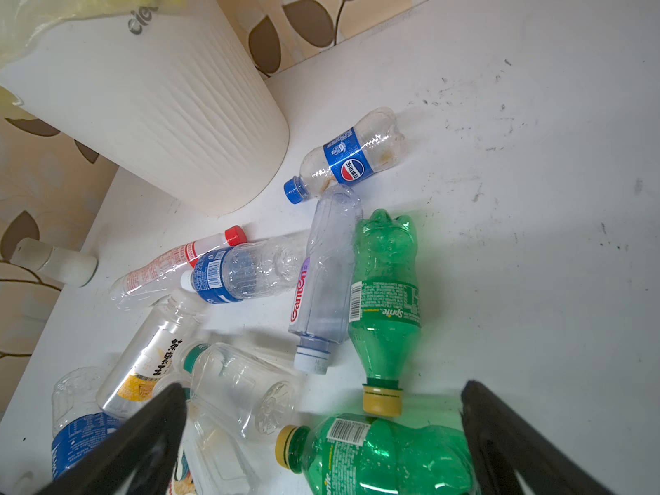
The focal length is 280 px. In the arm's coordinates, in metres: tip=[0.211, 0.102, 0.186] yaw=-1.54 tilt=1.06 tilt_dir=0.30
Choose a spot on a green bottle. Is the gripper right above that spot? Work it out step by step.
Green bottle: pixel (385, 291)
Where the gripper would land: (413, 406)
Error right in the picture ≈ 0.001 m
Error up in the picture ≈ 0.075 m
Picture right, in the arm's axes = (cos(yaw), sin(yaw)) = (cos(-1.54), sin(-1.54)) = (0.031, -1.000)
Picture up, in the arm's axes = (-sin(yaw), cos(yaw)) = (1.000, 0.031)
Move = error right × picture right + error up × picture up = 0.001 × (0.031, -1.000) + 0.075 × (1.000, 0.031) = (0.075, 0.001) m
Target = tip + move = (0.211, 0.102) + (0.075, 0.001) = (0.286, 0.103) m
Length of the move = √(0.075² + 0.001²) = 0.075 m
Lined up (within 0.02 m)? 0.075 ≥ 0.02, so no
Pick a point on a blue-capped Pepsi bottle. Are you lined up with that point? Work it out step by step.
Blue-capped Pepsi bottle: pixel (366, 150)
Where the gripper would land: (413, 406)
Error right in the picture ≈ -0.003 m
Error up in the picture ≈ 0.232 m
Picture right, in the arm's axes = (cos(yaw), sin(yaw)) = (cos(-1.54), sin(-1.54)) = (0.031, -1.000)
Picture up, in the arm's axes = (-sin(yaw), cos(yaw)) = (1.000, 0.031)
Move = error right × picture right + error up × picture up = -0.003 × (0.031, -1.000) + 0.232 × (1.000, 0.031) = (0.232, 0.010) m
Target = tip + move = (0.211, 0.102) + (0.232, 0.010) = (0.443, 0.112) m
Length of the move = √(0.232² + 0.010²) = 0.232 m
Lined up (within 0.02 m)? 0.232 ≥ 0.02, so no
